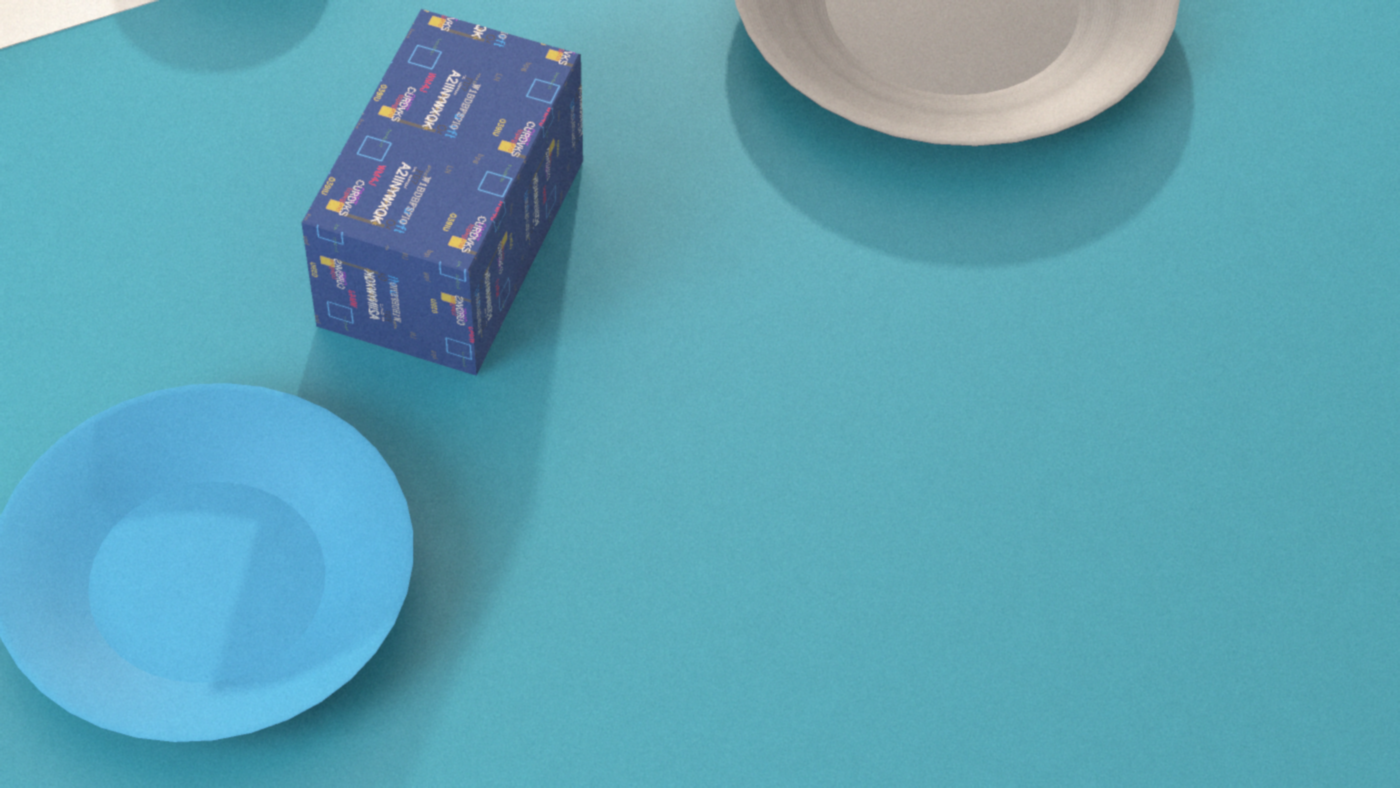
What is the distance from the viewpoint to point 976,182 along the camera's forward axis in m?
1.354

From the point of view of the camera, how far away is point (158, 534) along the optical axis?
1234 mm

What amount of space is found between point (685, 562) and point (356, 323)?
0.589 ft

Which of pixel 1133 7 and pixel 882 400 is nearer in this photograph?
pixel 882 400

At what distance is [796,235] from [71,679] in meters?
0.374

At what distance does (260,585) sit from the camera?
1.221 m

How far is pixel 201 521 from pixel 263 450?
3.9 centimetres

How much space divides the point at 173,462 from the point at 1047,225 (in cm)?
39.7

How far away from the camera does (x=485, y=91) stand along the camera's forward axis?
1283mm

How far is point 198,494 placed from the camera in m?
1.246

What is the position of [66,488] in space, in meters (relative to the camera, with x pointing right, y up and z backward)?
(-0.259, -0.039, -1.232)

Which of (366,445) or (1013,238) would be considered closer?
(366,445)

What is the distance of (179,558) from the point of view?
122.8 centimetres

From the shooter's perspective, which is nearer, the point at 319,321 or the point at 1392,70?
the point at 319,321

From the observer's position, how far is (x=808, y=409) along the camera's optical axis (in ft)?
4.202

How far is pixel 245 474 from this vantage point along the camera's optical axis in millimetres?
1250

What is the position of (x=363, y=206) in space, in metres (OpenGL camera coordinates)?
(-0.139, 0.077, -1.246)

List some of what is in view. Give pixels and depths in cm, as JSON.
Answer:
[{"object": "plate", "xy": [202, 562], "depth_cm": 122.7}]
